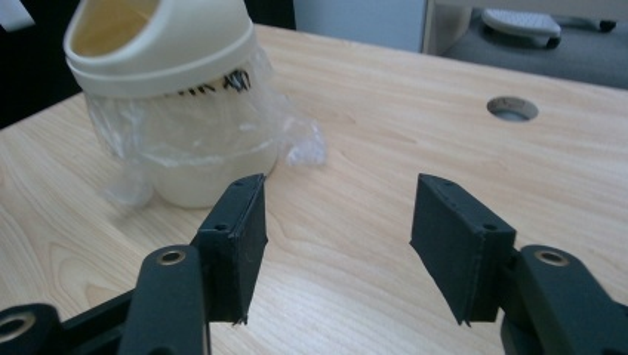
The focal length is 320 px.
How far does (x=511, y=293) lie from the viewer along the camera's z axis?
2.69 inches

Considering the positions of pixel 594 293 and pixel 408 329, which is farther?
pixel 408 329

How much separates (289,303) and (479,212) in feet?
0.561

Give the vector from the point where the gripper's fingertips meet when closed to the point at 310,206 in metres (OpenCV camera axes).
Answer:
(-0.012, 0.019, 0.167)

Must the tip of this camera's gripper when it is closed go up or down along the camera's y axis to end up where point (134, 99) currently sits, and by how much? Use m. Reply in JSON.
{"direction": "up", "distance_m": 0.057}

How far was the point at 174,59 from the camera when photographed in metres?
0.199

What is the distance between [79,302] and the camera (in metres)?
0.238

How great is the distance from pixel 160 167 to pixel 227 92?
7.6 centimetres

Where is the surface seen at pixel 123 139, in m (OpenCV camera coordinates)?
(-0.135, -0.027, 0.228)

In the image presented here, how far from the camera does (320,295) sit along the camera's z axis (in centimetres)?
22.1

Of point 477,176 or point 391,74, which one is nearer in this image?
point 477,176

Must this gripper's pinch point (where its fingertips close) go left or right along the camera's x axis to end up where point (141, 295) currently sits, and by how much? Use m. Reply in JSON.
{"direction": "left", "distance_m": 0.039}

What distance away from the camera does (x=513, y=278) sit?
6.8 centimetres

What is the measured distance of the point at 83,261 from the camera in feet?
0.870

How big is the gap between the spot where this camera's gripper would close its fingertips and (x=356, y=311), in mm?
128

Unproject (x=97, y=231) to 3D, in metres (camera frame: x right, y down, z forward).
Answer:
(-0.194, 0.049, 0.287)

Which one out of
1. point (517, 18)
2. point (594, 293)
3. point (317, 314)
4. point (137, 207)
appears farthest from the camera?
point (517, 18)

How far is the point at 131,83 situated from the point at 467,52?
71.06 inches

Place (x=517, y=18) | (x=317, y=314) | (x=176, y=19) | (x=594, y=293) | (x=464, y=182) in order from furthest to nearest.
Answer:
(x=517, y=18)
(x=464, y=182)
(x=317, y=314)
(x=176, y=19)
(x=594, y=293)

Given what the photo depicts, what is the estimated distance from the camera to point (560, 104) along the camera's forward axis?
0.340m

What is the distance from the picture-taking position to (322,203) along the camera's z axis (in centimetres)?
27.9

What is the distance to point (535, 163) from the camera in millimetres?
283

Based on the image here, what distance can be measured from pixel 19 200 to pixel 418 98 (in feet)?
1.464

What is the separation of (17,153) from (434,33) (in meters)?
1.569

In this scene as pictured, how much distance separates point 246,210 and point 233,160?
0.582 feet

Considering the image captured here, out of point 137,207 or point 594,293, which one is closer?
point 594,293

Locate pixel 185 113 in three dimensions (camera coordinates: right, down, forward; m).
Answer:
(-0.087, -0.044, 0.220)
